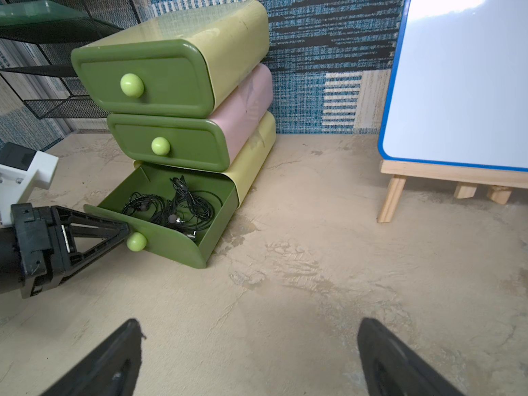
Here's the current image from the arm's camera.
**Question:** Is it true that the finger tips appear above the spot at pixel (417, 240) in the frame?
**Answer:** No.

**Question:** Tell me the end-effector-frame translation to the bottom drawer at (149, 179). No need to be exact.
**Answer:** In the end effector's own frame, reaching the bottom drawer at (149, 179) takes a move of 19 centimeters left, 7 centimeters down and 34 centimeters forward.

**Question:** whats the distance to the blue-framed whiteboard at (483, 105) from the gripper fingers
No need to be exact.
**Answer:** Looks like 31 centimeters.

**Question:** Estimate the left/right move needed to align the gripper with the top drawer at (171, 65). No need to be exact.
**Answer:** Something like 9 centimeters left.

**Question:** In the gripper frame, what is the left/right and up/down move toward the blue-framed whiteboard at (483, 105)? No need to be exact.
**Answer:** The gripper should go 24 centimeters right and 7 centimeters up.

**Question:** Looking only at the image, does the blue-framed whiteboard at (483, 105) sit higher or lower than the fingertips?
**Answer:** In the image, the blue-framed whiteboard at (483, 105) appears higher than the fingertips.

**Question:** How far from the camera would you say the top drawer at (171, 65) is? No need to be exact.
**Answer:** 24 centimeters.

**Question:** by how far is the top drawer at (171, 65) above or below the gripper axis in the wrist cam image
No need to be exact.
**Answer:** 10 centimeters up in the tool frame.

